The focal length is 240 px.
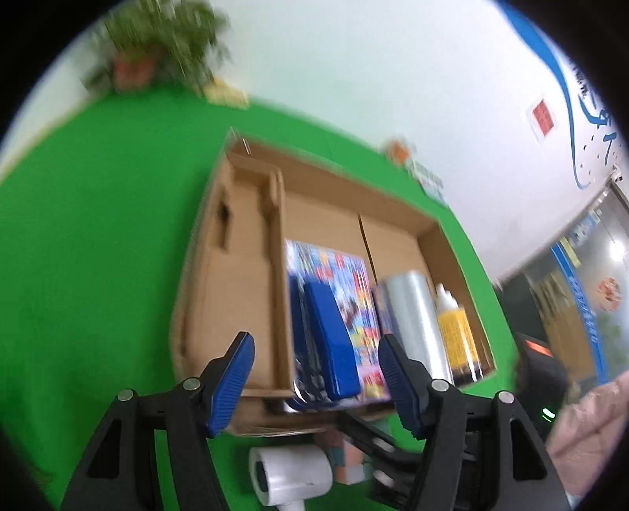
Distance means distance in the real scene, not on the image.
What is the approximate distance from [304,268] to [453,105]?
954 millimetres

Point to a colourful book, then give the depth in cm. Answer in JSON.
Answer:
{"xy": [338, 267], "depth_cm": 29.3}

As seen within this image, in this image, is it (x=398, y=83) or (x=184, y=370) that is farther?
(x=398, y=83)

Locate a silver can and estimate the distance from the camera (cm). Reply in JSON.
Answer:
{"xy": [417, 315], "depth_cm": 26.1}

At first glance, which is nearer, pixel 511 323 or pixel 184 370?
pixel 184 370

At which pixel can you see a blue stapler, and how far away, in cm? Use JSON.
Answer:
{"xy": [326, 334], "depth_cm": 18.6}

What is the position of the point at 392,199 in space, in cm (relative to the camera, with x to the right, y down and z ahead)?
(14.8, -13.9, 43.3)

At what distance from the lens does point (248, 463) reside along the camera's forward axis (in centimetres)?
16.1

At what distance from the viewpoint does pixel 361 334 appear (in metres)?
0.255

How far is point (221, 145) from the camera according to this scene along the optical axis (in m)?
0.400

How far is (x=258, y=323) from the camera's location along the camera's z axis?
19.4 centimetres

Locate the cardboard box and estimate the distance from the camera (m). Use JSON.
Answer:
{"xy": [236, 295], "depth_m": 0.200}

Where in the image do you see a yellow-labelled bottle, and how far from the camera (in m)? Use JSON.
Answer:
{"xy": [458, 334], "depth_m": 0.279}

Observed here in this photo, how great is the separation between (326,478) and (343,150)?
75.6 cm

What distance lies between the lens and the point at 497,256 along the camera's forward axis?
5.336 feet

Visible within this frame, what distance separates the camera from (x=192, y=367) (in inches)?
5.32

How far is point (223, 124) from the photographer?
452 mm

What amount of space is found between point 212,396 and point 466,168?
4.192 feet

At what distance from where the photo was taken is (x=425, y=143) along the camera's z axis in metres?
0.834

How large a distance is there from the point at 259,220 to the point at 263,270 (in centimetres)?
7.5

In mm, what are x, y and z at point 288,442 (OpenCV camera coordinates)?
(-26, 163, 189)

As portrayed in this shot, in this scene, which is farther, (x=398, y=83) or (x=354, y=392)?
(x=398, y=83)
